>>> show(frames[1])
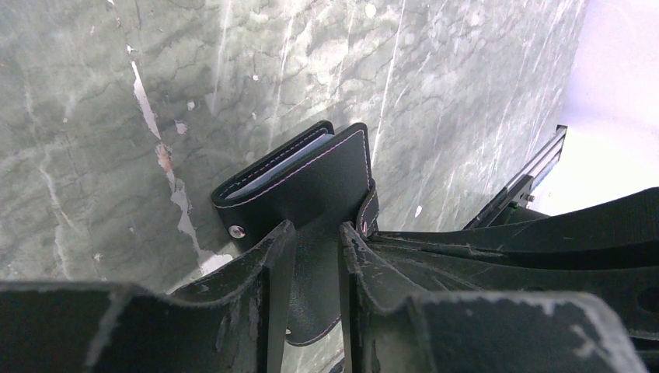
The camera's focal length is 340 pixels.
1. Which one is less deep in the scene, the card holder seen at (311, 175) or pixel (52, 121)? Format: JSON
{"estimate": "pixel (52, 121)"}
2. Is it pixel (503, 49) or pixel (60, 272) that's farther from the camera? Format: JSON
{"estimate": "pixel (503, 49)"}
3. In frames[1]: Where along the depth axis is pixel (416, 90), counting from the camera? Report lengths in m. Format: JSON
{"estimate_m": 0.22}
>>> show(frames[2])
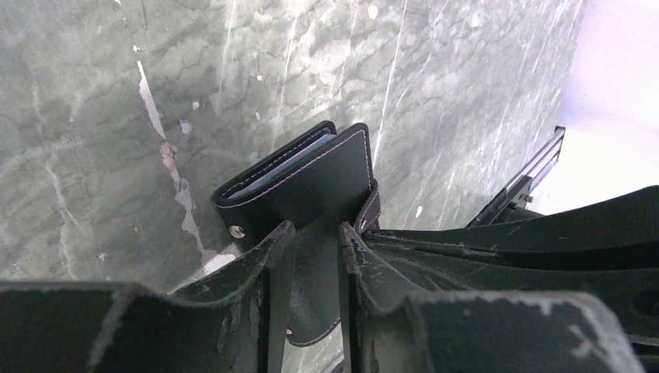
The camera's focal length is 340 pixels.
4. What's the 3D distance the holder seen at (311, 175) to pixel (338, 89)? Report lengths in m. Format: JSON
{"estimate_m": 0.05}
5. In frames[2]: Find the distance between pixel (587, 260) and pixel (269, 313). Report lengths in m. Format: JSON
{"estimate_m": 0.11}
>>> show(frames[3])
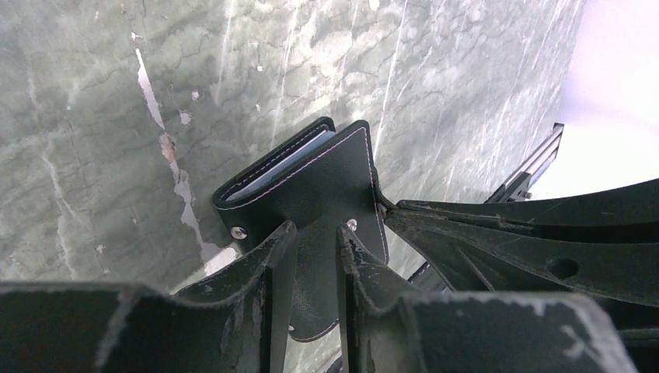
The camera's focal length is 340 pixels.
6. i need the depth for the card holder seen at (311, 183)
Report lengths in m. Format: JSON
{"estimate_m": 0.15}
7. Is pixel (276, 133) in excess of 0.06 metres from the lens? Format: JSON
{"estimate": true}
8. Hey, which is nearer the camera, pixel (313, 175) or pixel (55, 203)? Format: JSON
{"estimate": "pixel (55, 203)"}
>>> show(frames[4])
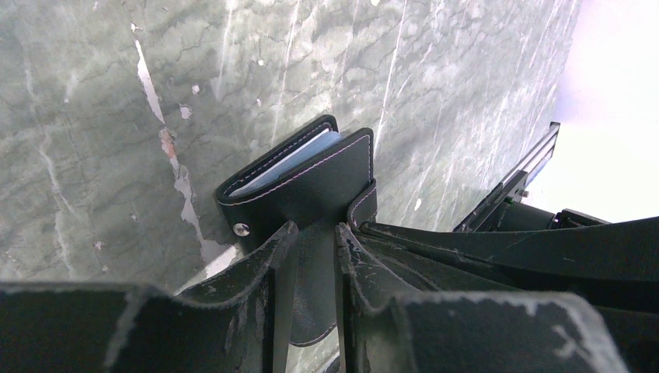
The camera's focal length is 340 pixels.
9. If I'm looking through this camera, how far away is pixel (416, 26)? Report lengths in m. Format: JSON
{"estimate_m": 0.20}
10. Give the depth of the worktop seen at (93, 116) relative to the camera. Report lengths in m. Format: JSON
{"estimate_m": 0.10}
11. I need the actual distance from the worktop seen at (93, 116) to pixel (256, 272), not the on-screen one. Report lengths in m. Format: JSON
{"estimate_m": 0.07}
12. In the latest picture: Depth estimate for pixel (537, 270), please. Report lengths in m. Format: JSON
{"estimate_m": 0.11}
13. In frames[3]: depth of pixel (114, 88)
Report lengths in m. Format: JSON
{"estimate_m": 0.10}
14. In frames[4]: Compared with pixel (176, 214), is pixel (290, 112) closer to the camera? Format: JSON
{"estimate": false}
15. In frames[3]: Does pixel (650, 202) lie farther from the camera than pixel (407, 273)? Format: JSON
{"estimate": false}
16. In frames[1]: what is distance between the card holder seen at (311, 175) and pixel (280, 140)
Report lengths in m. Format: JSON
{"estimate_m": 0.02}
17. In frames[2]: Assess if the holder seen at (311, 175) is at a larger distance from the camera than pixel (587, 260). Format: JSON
{"estimate": true}
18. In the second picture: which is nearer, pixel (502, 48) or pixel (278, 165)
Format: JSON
{"estimate": "pixel (278, 165)"}
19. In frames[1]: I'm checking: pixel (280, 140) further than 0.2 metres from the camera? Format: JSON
{"estimate": false}
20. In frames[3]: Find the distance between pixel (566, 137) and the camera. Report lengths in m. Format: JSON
{"estimate_m": 0.61}
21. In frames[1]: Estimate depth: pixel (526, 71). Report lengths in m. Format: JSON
{"estimate_m": 0.36}
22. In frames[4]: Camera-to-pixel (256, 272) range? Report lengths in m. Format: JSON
{"estimate_m": 0.09}
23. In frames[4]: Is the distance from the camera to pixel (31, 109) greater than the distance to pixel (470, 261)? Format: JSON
{"estimate": false}
